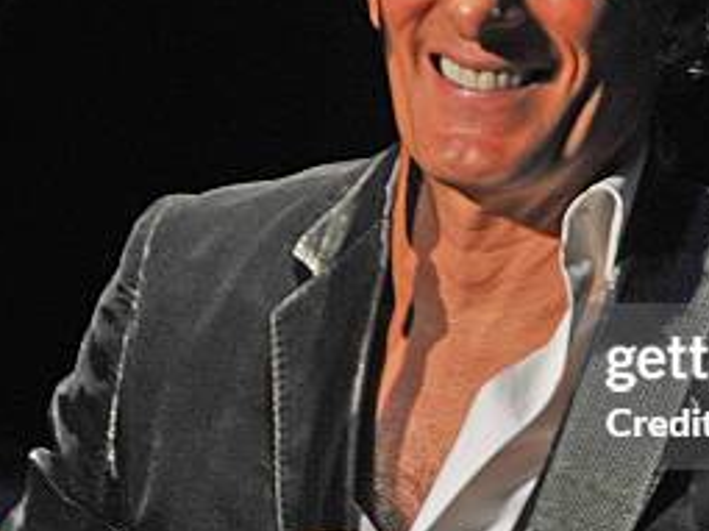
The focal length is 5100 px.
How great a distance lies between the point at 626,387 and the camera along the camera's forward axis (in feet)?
18.5

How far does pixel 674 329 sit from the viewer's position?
5650 millimetres

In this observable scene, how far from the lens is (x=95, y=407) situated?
19.8 ft

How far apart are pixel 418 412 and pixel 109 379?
0.44 meters

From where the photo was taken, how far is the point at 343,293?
5912mm

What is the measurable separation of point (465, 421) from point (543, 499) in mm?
163

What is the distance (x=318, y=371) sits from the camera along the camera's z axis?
587 centimetres

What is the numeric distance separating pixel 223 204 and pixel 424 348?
365 mm

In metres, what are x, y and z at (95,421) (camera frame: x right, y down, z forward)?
(-0.31, 0.18, 6.03)

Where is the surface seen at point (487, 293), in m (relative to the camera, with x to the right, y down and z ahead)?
(0.15, 0.03, 5.79)

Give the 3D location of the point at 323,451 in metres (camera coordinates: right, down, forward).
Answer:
(-0.03, 0.21, 5.82)

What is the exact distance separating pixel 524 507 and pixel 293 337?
0.40m

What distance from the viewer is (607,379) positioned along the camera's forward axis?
223 inches

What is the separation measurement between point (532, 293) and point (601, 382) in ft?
0.50

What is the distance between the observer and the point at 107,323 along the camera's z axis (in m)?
6.07

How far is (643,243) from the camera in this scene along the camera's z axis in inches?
224

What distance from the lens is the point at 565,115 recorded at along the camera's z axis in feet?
18.7

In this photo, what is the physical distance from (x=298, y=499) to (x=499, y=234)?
0.38 metres
